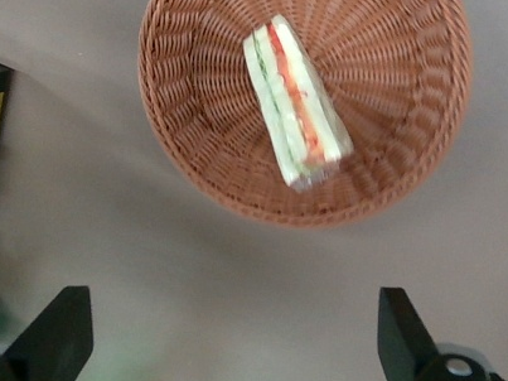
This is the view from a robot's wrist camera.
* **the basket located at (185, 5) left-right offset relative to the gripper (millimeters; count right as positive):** -69
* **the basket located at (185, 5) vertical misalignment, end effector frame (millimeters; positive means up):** 124
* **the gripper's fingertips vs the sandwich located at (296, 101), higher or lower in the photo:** lower
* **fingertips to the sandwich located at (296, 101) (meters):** 0.253
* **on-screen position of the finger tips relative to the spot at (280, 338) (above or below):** above
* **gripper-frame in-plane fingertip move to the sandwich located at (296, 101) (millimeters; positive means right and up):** (31, 42)
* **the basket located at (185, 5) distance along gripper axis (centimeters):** 31.1
